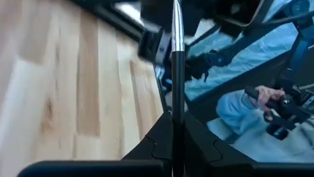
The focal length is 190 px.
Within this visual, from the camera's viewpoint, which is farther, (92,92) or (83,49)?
(83,49)

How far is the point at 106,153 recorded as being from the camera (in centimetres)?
29.6

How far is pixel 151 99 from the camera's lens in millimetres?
467

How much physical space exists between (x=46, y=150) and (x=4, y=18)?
8.26 inches

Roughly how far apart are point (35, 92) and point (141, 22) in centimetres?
41.5

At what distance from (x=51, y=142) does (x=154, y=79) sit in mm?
326

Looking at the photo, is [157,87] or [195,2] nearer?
[195,2]

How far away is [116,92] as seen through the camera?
0.386 m

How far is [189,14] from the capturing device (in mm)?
185

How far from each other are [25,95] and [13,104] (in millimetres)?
20

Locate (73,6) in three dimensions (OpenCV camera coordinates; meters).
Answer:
(-0.187, -0.184, 0.424)

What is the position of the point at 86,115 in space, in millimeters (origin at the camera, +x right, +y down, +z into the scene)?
(-114, 44, 306)

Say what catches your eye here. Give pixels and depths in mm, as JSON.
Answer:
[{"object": "thin paintbrush", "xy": [176, 73], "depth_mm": 91}]

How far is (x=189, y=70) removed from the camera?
738mm

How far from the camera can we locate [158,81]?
1.759ft

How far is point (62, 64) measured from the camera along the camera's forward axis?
32.1 centimetres

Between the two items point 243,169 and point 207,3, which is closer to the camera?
point 243,169

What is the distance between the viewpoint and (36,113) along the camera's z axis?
25.1cm
